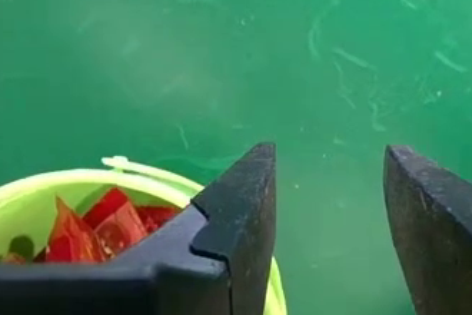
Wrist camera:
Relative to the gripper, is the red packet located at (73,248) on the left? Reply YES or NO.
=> YES.
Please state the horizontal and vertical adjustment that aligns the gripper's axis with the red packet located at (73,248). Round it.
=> Left by 4in, down by 3in.
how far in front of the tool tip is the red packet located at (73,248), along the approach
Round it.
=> About 3in.
